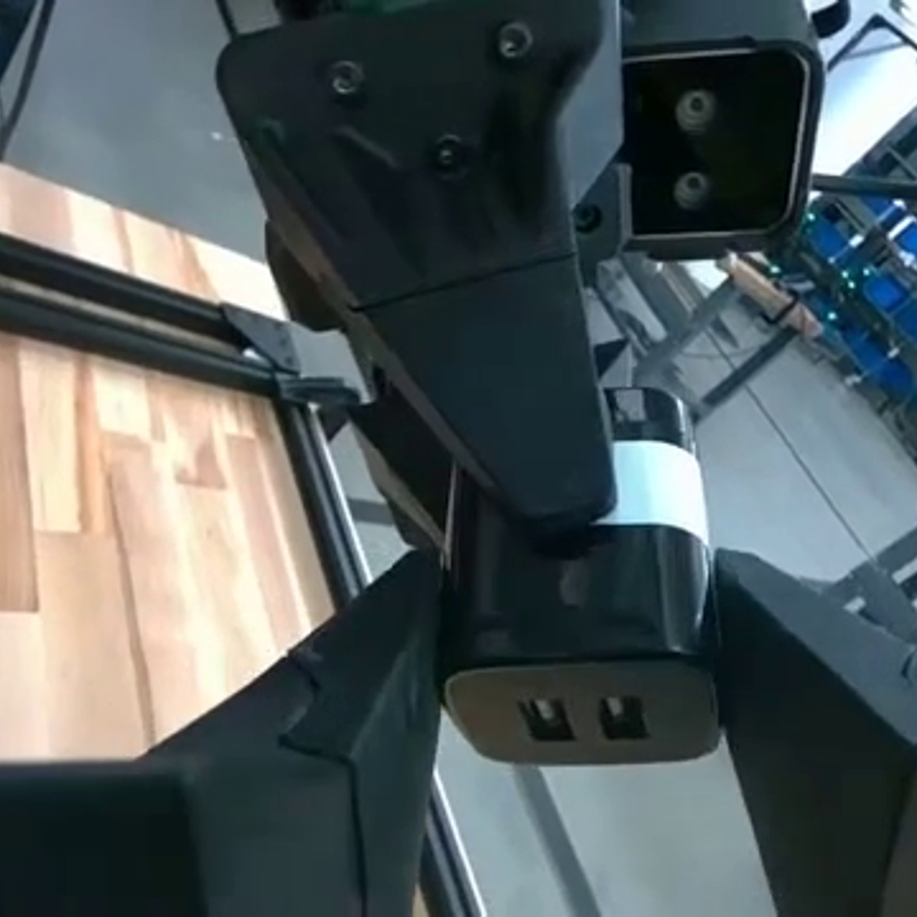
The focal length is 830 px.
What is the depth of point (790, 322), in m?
3.492
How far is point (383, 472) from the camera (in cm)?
15.8
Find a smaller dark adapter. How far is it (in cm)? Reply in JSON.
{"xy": [574, 627], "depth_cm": 9.0}
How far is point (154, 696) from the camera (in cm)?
42.6
